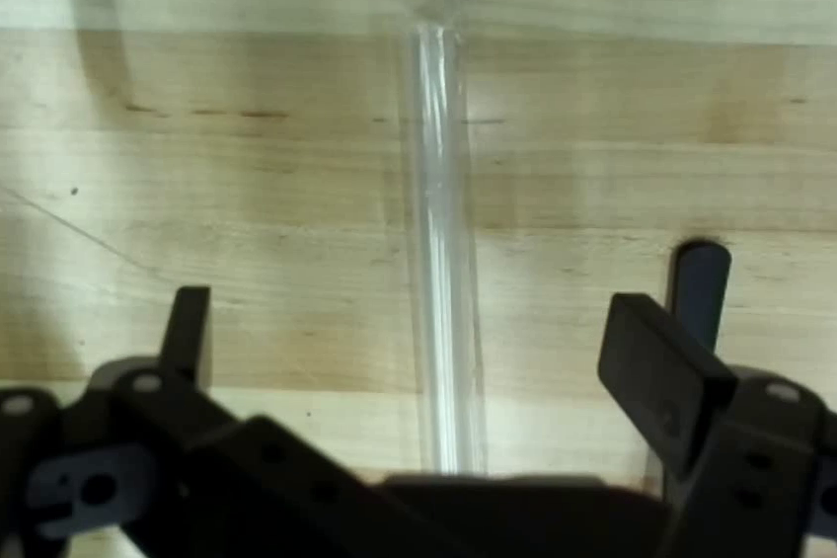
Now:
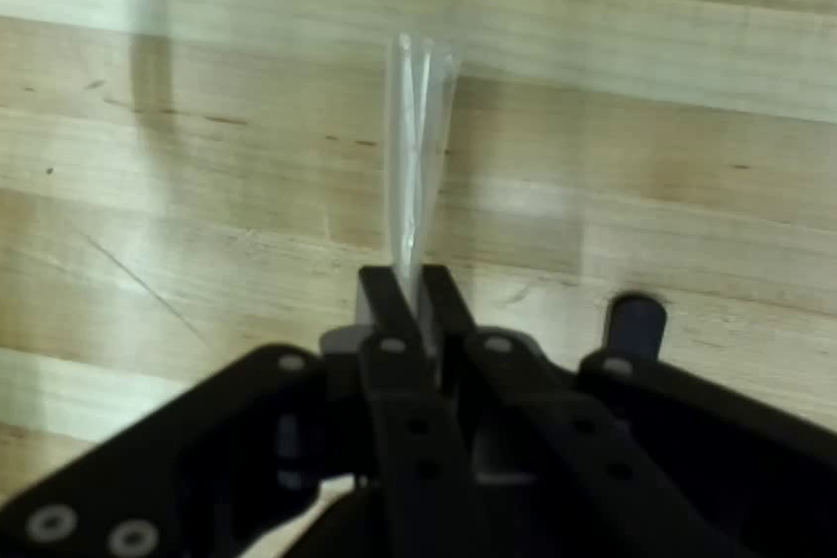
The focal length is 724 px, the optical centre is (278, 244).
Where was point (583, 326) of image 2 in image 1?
[647, 278]
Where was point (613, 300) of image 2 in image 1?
[676, 249]
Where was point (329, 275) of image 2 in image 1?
[389, 261]
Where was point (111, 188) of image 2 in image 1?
[144, 201]
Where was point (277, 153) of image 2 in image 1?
[322, 143]
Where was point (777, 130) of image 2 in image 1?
[832, 60]
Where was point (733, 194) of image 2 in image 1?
[791, 129]
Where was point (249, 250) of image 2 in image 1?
[301, 247]
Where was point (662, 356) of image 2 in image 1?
[727, 296]
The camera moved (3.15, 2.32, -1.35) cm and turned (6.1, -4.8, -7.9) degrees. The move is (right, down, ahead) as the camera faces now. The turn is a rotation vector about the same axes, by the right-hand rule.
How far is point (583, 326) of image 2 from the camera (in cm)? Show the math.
In image 1: (647, 278)
Lens distortion: small
Corrected for the turn = (647, 278) rotated by (-6.1, 4.8, 7.9) degrees = (719, 418)
Shift in x = 719 − 583 = 136 px
Pixels from centre = 719 − 278 = 441 px
Depth = (focal length × move right − pixels from centre × move ahead) / shift = (724 × 3.15 − 441 × (-1.35)) / 136 = (2280.6 − (-595.35)) / 136 = 2875.95 / 136 = 21.1 cm
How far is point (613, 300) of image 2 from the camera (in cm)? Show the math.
In image 1: (676, 249)
Lens distortion: small
Corrected for the turn = (676, 249) rotated by (-6.1, 4.8, 7.9) degrees = (753, 391)
Shift in x = 753 − 613 = 140 px
Pixels from centre = 753 − 278 = 475 px
Depth = (focal length × move right − pixels from centre × move ahead) / shift = (724 × 3.15 − 475 × (-1.35)) / 140 = (2280.6 − (-641.25)) / 140 = 2921.85 / 140 = 20.9 cm
